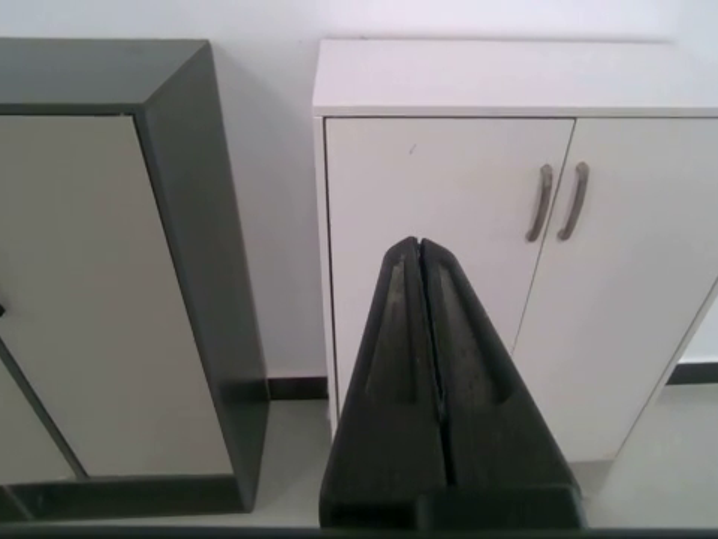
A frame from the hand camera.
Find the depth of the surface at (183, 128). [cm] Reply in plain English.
Looking through the camera, the surface at (183, 128) is about 57.9 cm away.
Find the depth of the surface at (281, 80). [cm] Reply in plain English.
Looking through the camera, the surface at (281, 80) is about 73.3 cm away.
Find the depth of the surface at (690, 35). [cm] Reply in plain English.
Looking through the camera, the surface at (690, 35) is about 71.8 cm away.
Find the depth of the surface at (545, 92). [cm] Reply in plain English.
Looking through the camera, the surface at (545, 92) is about 51.2 cm away.
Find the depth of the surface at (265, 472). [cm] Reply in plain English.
Looking through the camera, the surface at (265, 472) is about 102.8 cm away.
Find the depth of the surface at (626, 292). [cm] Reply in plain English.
Looking through the camera, the surface at (626, 292) is about 62.3 cm away.
